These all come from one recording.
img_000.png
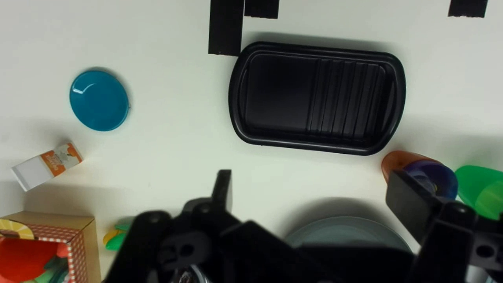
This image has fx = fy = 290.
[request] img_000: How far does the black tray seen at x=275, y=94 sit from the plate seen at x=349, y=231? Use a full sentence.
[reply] The straight-line distance between the plate seen at x=349, y=231 and the black tray seen at x=275, y=94 is 275 millimetres.
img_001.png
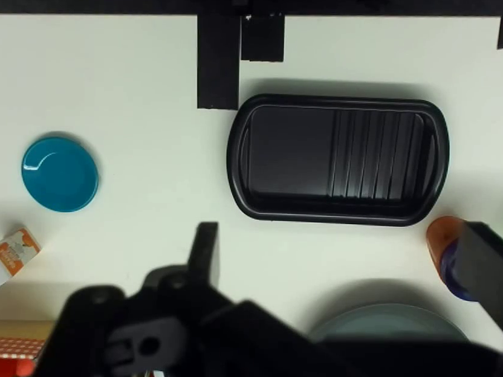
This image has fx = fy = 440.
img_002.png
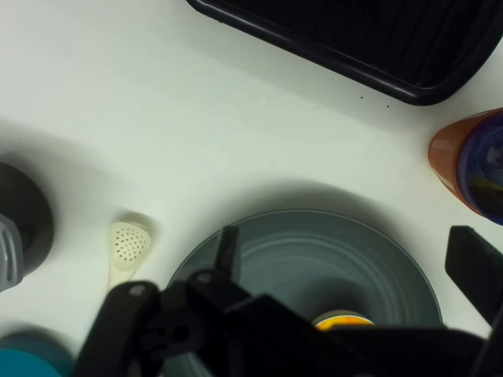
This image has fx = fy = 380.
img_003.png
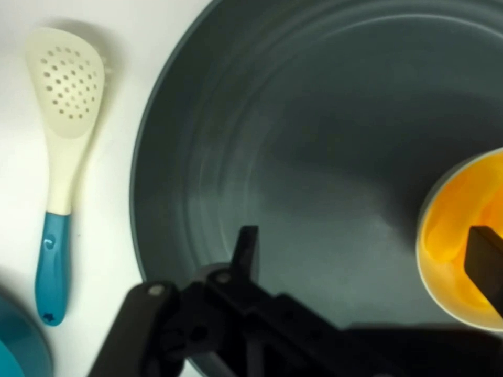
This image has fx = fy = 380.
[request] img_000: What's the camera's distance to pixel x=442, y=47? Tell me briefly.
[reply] The camera depth at pixel x=442, y=47 is 418 millimetres.
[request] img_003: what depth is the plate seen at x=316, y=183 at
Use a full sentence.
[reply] The plate seen at x=316, y=183 is at a depth of 193 millimetres.
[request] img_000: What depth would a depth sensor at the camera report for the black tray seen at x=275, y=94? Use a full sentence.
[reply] The estimated depth of the black tray seen at x=275, y=94 from the camera is 452 millimetres.
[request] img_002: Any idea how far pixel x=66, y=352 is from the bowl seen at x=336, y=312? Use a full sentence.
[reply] Pixel x=66, y=352 and the bowl seen at x=336, y=312 sit about 267 millimetres from each other.
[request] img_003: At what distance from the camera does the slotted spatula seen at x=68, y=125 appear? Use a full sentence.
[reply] The estimated depth of the slotted spatula seen at x=68, y=125 from the camera is 199 millimetres.
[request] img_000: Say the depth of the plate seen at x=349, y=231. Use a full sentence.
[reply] The range from the camera to the plate seen at x=349, y=231 is 507 millimetres.
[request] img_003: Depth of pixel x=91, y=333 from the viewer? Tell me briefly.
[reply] Pixel x=91, y=333 has a depth from the camera of 238 millimetres.
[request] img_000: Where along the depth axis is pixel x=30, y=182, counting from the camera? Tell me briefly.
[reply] Pixel x=30, y=182 sits 426 millimetres from the camera.
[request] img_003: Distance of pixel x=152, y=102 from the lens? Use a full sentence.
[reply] The distance from the camera to pixel x=152, y=102 comes out to 159 millimetres.
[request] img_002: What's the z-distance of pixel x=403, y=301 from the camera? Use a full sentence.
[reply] From the look of it, pixel x=403, y=301 is 346 millimetres from the camera.
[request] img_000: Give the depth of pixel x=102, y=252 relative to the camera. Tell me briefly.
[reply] Along the camera's viewing axis, pixel x=102, y=252 is 559 millimetres out.
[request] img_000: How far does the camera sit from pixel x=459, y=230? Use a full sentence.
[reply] The distance from the camera to pixel x=459, y=230 comes out to 94 millimetres.
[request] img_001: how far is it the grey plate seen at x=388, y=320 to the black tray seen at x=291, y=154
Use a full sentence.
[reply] The 3D distance between the grey plate seen at x=388, y=320 and the black tray seen at x=291, y=154 comes to 268 millimetres.
